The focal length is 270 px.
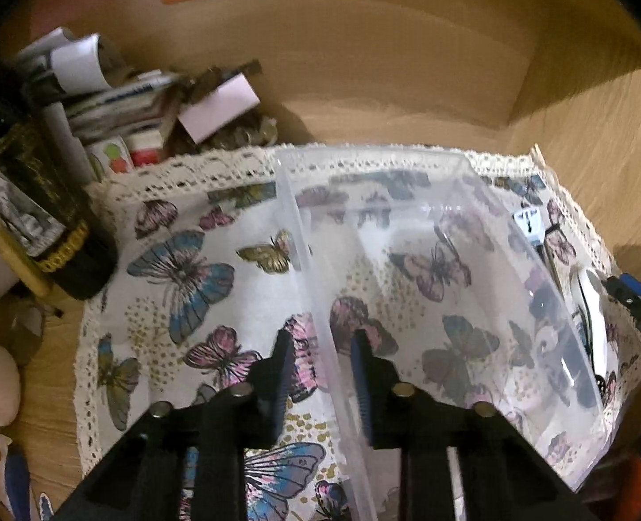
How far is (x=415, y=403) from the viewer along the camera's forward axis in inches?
2.79

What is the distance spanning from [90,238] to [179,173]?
9.7 cm

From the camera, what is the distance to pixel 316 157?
184mm

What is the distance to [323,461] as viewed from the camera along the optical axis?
0.416 feet

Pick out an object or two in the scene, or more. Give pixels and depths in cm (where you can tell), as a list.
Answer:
- clear plastic bin (411, 249)
- dark wine bottle (44, 214)
- butterfly cloth (181, 271): 18.9 cm

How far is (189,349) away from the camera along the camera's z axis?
15.8 cm

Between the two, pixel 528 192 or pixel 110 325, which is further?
pixel 528 192

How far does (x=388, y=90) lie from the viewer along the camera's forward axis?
30.0cm

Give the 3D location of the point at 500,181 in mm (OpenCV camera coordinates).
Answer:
(262, -118, 322)

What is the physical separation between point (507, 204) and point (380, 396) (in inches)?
13.42

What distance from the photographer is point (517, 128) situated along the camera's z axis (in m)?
0.34

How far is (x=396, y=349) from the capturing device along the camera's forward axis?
0.569 feet

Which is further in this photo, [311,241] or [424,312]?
[311,241]

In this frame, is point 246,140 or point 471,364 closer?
point 471,364

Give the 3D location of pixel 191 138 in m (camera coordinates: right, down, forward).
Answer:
(-0.122, -0.117, 0.220)

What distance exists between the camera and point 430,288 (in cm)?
20.7

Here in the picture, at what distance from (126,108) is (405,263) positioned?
25.6cm

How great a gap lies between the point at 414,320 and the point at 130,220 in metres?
0.26
